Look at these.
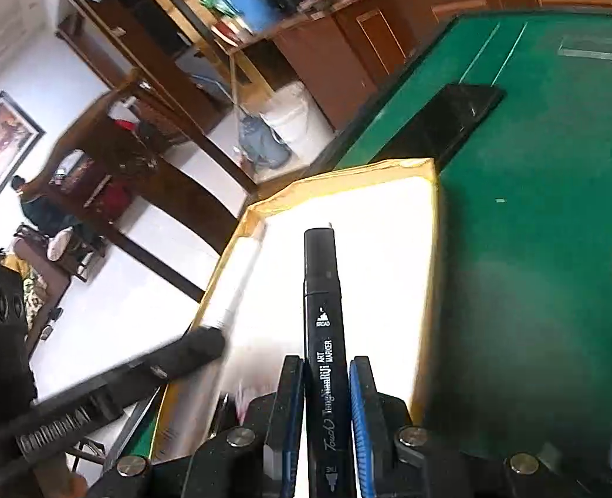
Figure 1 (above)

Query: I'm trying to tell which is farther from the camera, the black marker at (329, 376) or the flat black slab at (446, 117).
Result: flat black slab
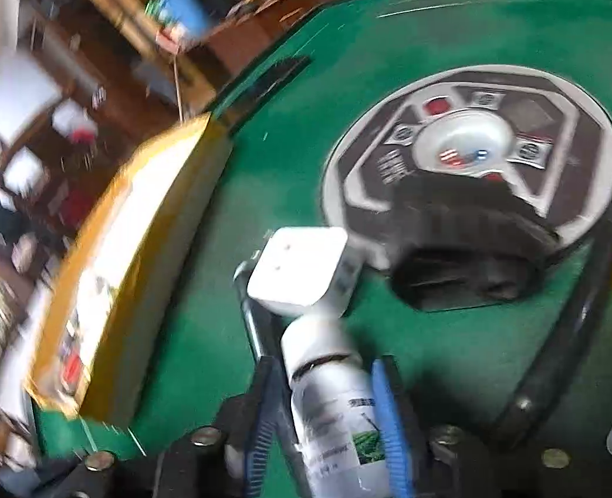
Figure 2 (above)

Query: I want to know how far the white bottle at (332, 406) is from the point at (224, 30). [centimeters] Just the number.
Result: 171.5
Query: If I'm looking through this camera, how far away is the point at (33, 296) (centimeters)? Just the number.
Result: 333.9
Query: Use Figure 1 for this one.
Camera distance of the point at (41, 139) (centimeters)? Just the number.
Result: 357.5
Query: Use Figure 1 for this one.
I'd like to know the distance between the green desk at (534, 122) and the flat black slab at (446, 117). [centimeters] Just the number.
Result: 9.0
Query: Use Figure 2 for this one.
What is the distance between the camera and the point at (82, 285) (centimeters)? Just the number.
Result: 34.9
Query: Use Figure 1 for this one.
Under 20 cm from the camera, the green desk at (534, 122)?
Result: Nope.
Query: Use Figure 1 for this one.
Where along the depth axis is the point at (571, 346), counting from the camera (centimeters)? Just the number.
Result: 15.6
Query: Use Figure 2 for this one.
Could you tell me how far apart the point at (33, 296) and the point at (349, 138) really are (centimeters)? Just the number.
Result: 451.6
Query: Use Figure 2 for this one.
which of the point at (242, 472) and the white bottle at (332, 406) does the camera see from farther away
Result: white bottle at (332, 406)
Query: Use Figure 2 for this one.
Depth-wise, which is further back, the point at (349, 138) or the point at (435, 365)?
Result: point at (349, 138)
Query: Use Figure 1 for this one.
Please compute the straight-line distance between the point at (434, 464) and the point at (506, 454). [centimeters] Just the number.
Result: 12.5
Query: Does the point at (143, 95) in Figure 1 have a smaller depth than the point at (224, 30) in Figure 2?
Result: Yep.
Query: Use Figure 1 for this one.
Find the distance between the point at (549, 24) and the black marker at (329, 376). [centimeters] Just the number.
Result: 53.6
